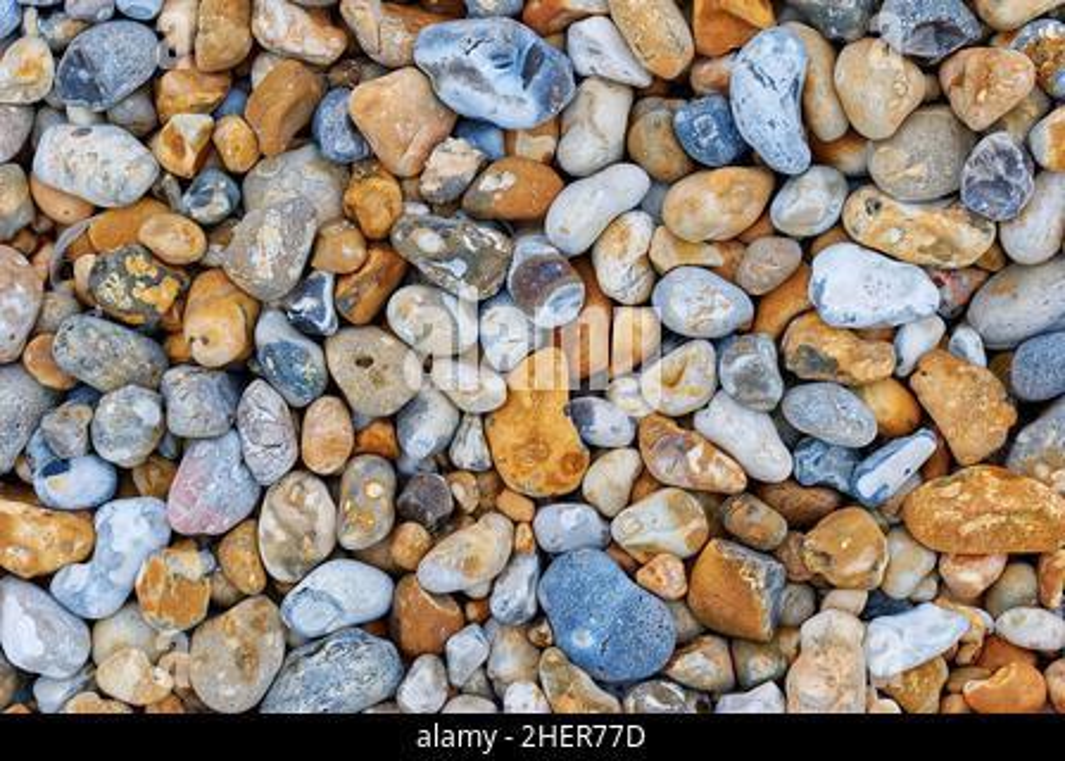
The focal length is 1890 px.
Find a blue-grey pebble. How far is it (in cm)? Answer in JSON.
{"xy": [495, 72], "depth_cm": 67.3}
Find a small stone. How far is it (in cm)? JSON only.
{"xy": [538, 429], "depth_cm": 68.5}
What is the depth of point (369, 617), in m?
0.69
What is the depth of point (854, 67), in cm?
66.6
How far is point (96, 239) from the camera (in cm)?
70.1
